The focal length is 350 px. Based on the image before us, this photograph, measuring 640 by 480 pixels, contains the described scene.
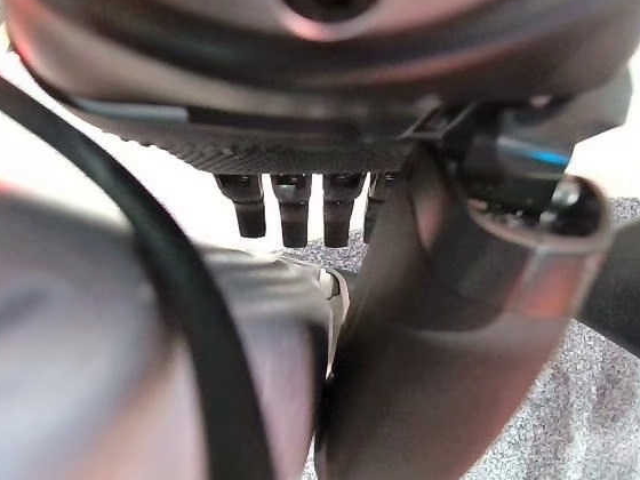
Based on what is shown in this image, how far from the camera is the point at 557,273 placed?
0.200 feet

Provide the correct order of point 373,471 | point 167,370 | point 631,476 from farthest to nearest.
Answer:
point 631,476 → point 373,471 → point 167,370

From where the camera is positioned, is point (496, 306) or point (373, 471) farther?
point (373, 471)

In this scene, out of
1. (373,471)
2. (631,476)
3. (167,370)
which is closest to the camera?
(167,370)

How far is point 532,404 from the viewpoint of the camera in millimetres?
475

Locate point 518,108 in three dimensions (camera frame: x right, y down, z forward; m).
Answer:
(0.033, -0.022, 0.060)

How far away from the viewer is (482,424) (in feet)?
0.256

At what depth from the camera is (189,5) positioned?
0.045 meters

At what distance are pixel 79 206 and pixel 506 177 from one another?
7.9cm

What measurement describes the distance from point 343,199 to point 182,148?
3.61 inches

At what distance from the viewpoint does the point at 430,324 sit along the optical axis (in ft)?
0.232

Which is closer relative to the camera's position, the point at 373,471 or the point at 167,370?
the point at 167,370

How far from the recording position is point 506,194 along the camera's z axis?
65 mm

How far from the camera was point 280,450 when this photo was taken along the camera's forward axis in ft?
0.246

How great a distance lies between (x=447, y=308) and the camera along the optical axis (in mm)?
68

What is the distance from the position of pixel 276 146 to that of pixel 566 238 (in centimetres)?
5.7

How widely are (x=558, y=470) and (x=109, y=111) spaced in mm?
666

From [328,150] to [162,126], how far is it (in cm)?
3.2

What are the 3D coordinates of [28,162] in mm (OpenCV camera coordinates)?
(-57, -15, 69)

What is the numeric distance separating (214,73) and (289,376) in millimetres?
65

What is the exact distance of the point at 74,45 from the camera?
0.052 metres

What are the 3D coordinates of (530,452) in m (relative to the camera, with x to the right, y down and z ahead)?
(0.299, 0.301, 0.477)
